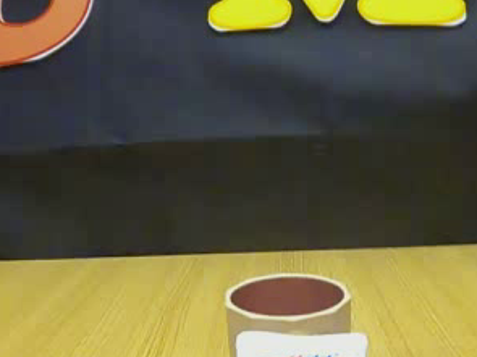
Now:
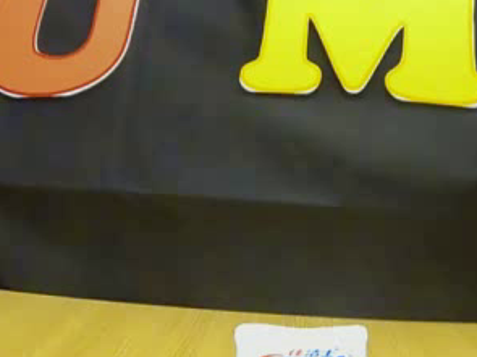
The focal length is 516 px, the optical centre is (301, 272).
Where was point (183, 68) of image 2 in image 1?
[150, 18]
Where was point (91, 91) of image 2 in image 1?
[60, 51]
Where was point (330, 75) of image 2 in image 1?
[301, 6]
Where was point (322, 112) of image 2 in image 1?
[296, 44]
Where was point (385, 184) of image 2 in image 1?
[369, 111]
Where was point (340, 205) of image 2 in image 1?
[325, 136]
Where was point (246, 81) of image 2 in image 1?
[215, 22]
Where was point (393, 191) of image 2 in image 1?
[378, 117]
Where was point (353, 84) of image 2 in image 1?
[325, 13]
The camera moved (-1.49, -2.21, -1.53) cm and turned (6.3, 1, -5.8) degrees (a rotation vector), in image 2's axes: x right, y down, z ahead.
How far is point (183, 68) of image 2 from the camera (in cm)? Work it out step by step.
In image 1: (150, 18)
Lens distortion: too large to triangulate
Depth ≈ 62.7 cm
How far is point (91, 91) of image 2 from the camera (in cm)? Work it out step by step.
In image 1: (60, 51)
Lens distortion: too large to triangulate
Depth ≈ 62.9 cm
